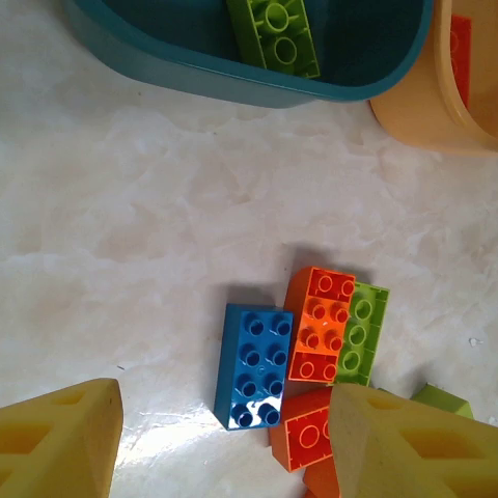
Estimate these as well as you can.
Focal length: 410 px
If a sheet slid horizontally across the camera's lens and covered the blue brick at 253,365 before the green brick at 362,334, which side did it come in from, left or right?
Options: left | right
left
If the image were rotated 180 degrees in its own plane, which side of the green brick at 362,334 would the blue brick at 253,365 be on, left or right?
Options: right | left
right
